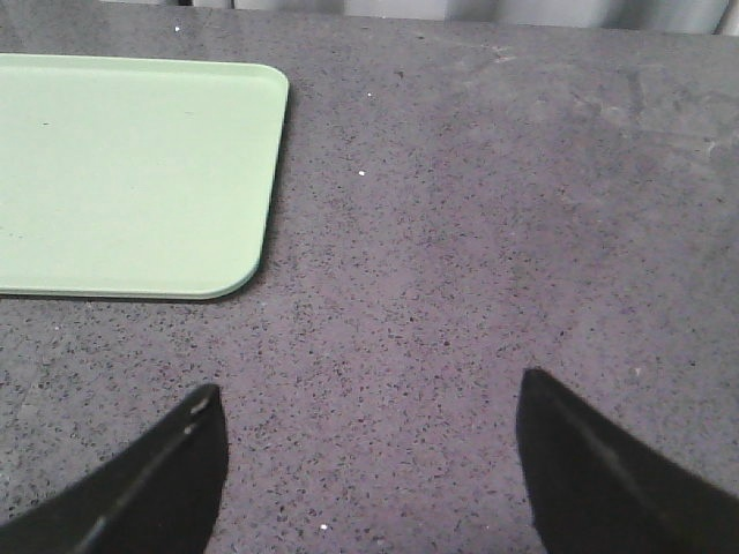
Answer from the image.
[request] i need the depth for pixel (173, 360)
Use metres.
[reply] About 0.332 metres from the camera.
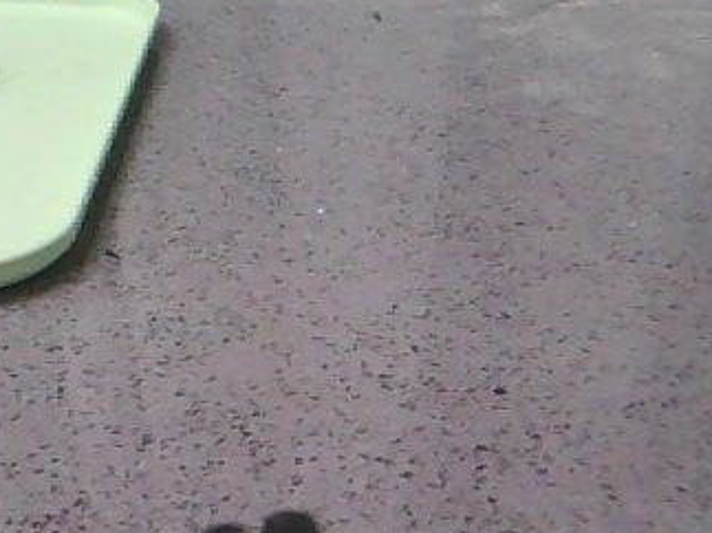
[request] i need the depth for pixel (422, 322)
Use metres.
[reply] About 0.309 metres from the camera.
